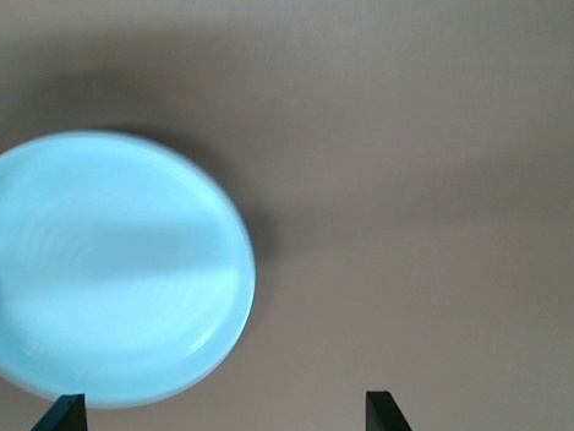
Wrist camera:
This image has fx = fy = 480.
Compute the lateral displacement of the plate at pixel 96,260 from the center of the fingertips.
About 0.089 m to the left, I think.

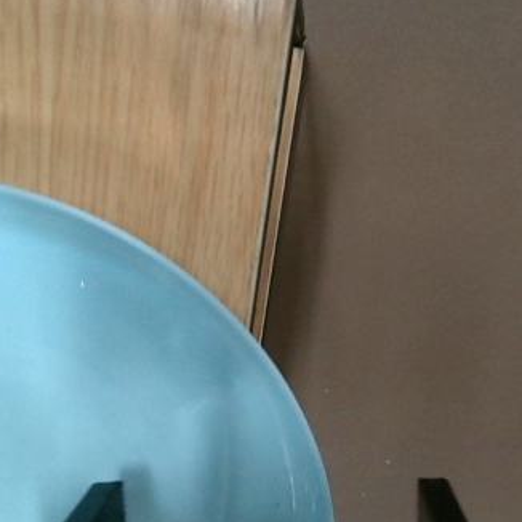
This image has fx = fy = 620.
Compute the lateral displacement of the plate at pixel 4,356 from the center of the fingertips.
About 0.067 m to the left, I think.

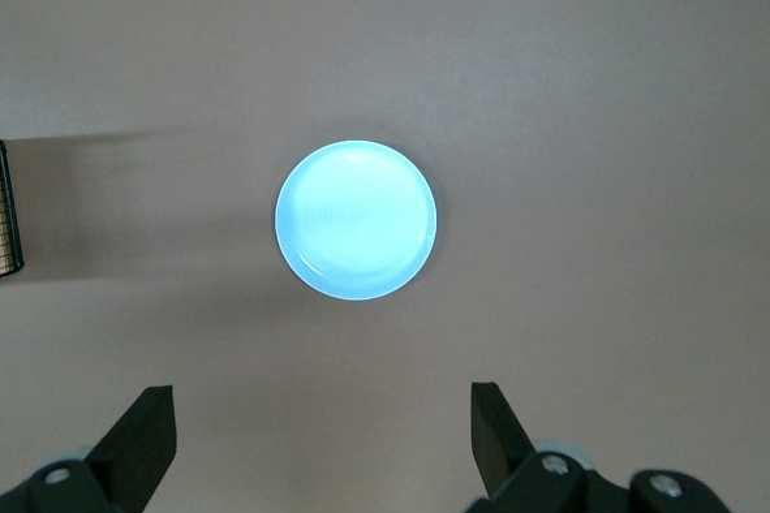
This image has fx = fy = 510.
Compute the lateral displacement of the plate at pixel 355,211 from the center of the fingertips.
About 0.013 m to the right, I think.

